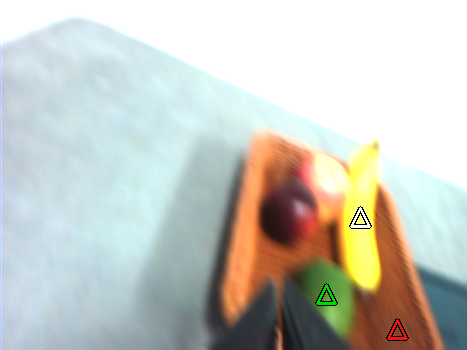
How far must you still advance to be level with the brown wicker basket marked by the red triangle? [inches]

About 7.6 inches.

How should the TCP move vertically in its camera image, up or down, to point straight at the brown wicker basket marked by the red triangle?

Down.

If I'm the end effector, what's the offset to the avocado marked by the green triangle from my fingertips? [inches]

1.5 inches right / 4.5 inches down / 6.4 inches forward.

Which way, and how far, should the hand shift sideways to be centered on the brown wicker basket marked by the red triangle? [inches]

4.3 inches right.

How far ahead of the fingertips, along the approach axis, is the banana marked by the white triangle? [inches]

About 12.1 inches.

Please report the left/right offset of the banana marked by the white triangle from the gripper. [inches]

3.6 inches right.

